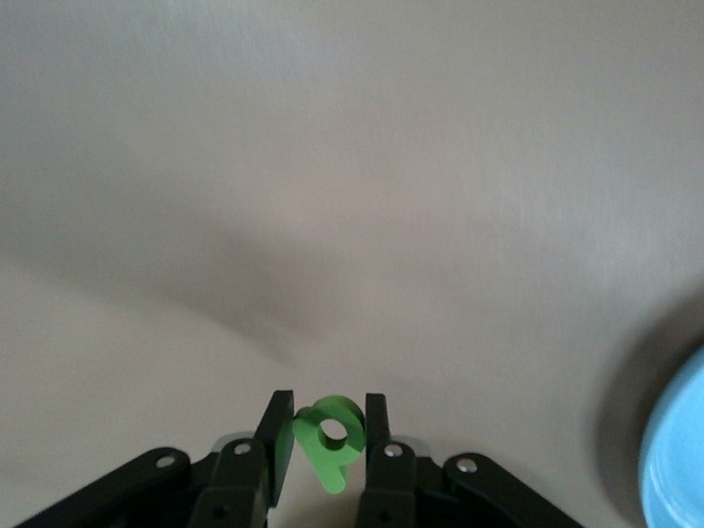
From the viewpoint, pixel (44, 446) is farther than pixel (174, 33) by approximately 6.8 cm.
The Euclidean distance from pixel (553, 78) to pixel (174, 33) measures 17.2 cm.
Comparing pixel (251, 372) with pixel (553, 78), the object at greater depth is pixel (251, 372).
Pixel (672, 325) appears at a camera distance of 22.2 cm.
